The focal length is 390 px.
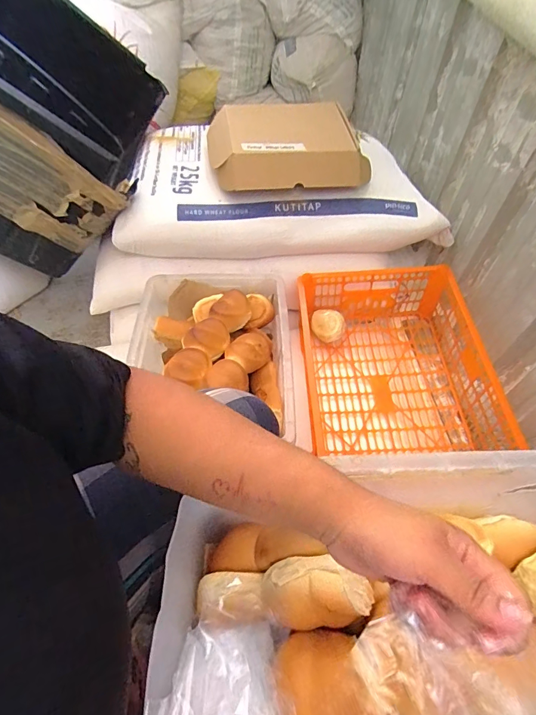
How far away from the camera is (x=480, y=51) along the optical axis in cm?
73.5

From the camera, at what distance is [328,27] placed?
1275 millimetres

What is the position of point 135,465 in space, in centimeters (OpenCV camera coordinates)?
(-9.7, 7.9, 28.4)

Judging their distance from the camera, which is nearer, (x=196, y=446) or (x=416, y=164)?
(x=196, y=446)

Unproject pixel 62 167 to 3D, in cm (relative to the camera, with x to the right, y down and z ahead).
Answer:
(-35.8, -33.1, 67.7)

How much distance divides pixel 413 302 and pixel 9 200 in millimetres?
847

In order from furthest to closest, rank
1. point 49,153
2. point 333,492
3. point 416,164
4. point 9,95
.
point 416,164 → point 49,153 → point 9,95 → point 333,492

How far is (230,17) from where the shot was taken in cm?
126.0

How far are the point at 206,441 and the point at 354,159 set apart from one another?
757 mm

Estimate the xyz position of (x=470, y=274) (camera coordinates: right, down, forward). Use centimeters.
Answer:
(43.5, -17.7, 83.4)

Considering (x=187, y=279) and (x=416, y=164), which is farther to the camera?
(x=416, y=164)

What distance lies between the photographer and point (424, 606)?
216 millimetres

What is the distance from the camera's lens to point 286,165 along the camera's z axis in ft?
2.578

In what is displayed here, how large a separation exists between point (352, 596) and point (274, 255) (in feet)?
2.296

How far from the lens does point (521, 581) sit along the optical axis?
1.098 feet

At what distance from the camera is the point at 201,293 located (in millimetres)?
841

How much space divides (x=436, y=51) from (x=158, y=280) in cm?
81.7

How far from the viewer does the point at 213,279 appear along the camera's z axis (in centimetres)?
83.5

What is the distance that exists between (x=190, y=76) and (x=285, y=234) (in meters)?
0.913

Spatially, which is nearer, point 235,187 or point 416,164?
point 235,187

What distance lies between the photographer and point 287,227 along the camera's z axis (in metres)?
0.824

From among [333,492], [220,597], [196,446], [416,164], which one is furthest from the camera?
[416,164]

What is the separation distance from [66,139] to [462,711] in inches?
32.49
